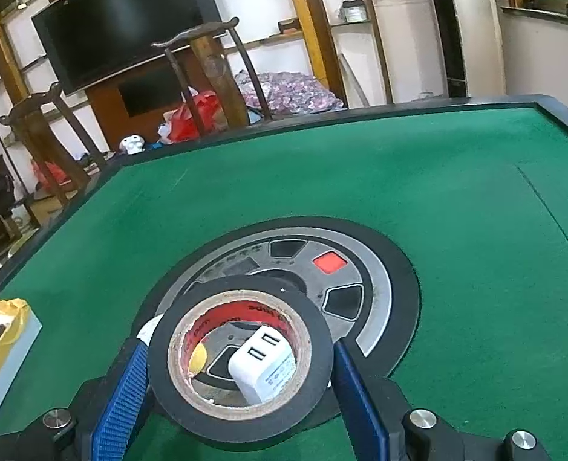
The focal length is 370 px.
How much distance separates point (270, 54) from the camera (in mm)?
2037

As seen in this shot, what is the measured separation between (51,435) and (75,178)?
4.113ft

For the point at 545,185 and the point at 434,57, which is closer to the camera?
the point at 545,185

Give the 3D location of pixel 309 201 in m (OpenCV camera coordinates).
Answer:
(0.027, -0.031, 0.397)

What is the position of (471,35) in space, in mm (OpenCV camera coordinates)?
(913, -917, 1427)

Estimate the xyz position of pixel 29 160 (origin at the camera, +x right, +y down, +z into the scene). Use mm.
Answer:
(-1990, -594, 2419)

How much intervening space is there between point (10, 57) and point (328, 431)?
308.2cm

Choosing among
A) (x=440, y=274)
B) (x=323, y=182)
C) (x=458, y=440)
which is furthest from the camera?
(x=323, y=182)

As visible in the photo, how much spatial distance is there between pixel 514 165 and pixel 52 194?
8.469 ft

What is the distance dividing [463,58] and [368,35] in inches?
23.05

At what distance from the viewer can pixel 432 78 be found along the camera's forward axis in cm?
194.8

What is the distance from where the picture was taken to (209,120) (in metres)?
2.056

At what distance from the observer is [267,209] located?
40.3 cm

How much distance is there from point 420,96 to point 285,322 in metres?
2.232

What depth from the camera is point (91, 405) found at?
74mm

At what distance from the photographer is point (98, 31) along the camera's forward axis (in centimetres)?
187.8

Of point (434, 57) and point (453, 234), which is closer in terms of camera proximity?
point (453, 234)

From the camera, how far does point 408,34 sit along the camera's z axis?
183.8 centimetres

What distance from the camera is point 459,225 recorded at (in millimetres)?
304

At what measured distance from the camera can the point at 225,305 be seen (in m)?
0.123

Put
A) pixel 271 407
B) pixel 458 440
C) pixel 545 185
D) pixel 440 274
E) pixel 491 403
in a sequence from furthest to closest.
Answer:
pixel 545 185 > pixel 440 274 > pixel 491 403 > pixel 271 407 > pixel 458 440

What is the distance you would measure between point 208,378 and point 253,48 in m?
2.152

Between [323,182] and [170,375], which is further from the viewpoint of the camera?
[323,182]
